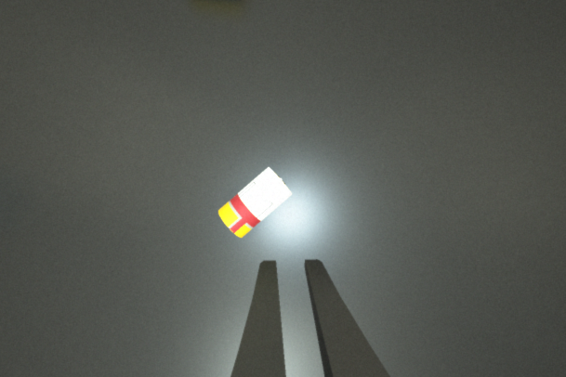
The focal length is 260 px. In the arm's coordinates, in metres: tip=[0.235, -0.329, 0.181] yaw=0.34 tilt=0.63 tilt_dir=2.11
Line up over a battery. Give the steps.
Battery: at (254, 202)
Spot straight below the gripper: (296, 236)
Offset right in the image ≈ -0.034 m
Offset up in the image ≈ 0.030 m
Image right, in the arm's axes = (cos(yaw), sin(yaw)) = (cos(0.34), sin(0.34)) = (0.943, 0.333)
Image up, in the arm's axes = (-sin(yaw), cos(yaw)) = (-0.333, 0.943)
Move = offset right × image right + offset up × image up = -0.034 × (0.943, 0.333) + 0.030 × (-0.333, 0.943) = (-0.042, 0.017) m
Target = tip + move = (0.235, -0.329) + (-0.042, 0.017) = (0.193, -0.312) m
Distance to move = √((-0.042)² + 0.017²) = 0.045 m
Lined up to begin with (within 0.02 m)? 0.045 ≥ 0.02, so no
